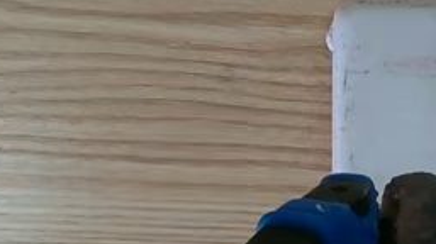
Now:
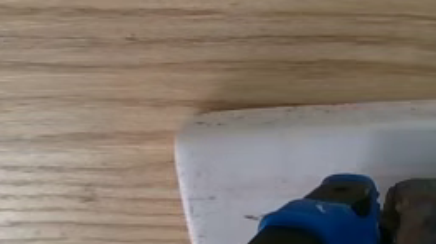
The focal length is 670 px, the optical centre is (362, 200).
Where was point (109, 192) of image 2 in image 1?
[247, 74]
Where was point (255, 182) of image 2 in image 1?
[404, 61]
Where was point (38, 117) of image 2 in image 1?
out of view
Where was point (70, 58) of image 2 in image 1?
out of view
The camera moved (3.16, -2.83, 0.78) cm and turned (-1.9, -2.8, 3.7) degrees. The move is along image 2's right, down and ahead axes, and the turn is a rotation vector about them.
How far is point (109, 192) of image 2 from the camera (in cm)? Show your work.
In image 1: (247, 74)
Lens distortion: small
Corrected for the turn = (247, 74) rotated by (1.9, 2.8, -3.7) degrees = (271, 59)
Shift in x = 271 − 109 = 162 px
Pixels from centre = 271 − 362 = -91 px
Depth = (focal length × move right − pixels from centre × move ahead) ÷ shift = (670 × 3.16 − (-91) × 0.78) ÷ 162 = (2117.2 − (-70.98)) ÷ 162 = 2188.18 ÷ 162 = 13.5 cm
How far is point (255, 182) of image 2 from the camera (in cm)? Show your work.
In image 1: (404, 61)
Lens distortion: small
Corrected for the turn = (404, 61) rotated by (1.9, 2.8, -3.7) degrees = (428, 34)
Shift in x = 428 − 255 = 173 px
Pixels from centre = 428 − 362 = 66 px
Depth = (focal length × move right − pixels from centre × move ahead) ÷ shift = (670 × 3.16 − 66 × 0.78) ÷ 173 = (2117.2 − 51.48) ÷ 173 = 2065.72 ÷ 173 = 11.9 cm
